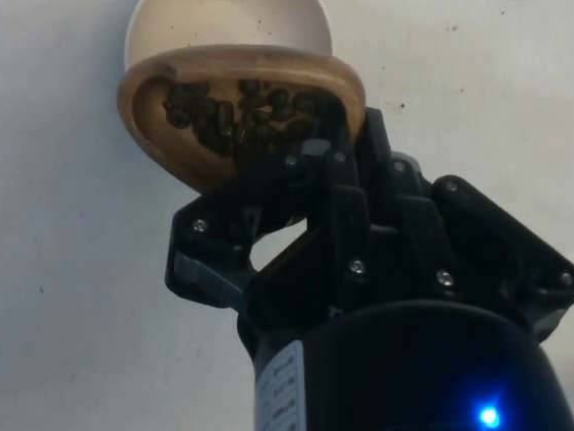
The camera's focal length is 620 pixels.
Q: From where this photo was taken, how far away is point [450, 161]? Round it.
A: Looks like 47 centimetres.
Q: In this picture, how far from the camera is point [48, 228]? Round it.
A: About 43 centimetres from the camera.
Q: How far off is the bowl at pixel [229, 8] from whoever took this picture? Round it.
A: Depth: 39 centimetres.
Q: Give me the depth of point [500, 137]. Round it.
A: Maybe 47 centimetres.
